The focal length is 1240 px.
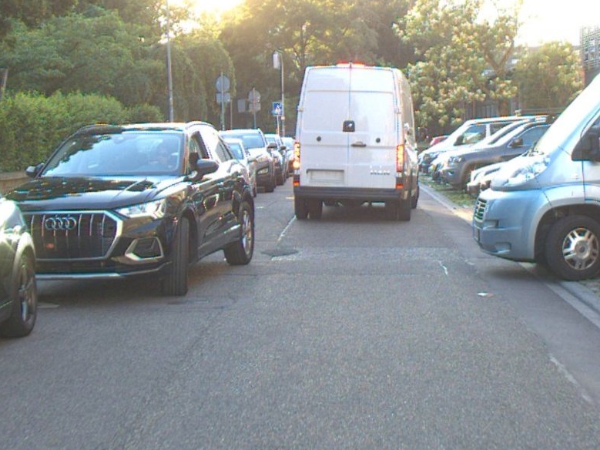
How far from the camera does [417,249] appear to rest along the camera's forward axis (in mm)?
16059

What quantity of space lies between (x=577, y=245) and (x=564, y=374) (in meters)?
5.36

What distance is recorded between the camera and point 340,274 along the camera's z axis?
13013 mm

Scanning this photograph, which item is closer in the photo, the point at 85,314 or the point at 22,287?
the point at 22,287

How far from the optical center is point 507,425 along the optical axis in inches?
252

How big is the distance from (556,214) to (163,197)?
4406 mm

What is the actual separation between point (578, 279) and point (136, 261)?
447 cm

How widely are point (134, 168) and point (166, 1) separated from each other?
68.4 meters

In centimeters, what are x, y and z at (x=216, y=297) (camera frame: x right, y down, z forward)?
(-75, 62, 1140)

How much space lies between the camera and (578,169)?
12.9m

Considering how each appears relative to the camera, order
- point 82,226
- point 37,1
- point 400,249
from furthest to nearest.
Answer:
1. point 37,1
2. point 400,249
3. point 82,226

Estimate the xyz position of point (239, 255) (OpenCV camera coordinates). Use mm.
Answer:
(-694, 326, 14382)

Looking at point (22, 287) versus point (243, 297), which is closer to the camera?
point (22, 287)

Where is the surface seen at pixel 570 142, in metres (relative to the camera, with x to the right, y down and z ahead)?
(2.84, -0.82, 12.91)

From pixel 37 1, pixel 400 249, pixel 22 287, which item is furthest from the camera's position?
pixel 37 1

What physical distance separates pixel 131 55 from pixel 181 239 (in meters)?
37.8

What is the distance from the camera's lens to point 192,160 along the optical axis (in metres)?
13.3

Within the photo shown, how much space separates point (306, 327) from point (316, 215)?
41.5 ft

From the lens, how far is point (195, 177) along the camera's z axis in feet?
40.7

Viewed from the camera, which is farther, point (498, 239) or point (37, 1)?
point (37, 1)

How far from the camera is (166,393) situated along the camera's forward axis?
725 centimetres

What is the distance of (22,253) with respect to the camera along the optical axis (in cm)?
936

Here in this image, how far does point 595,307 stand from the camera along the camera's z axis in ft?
35.6
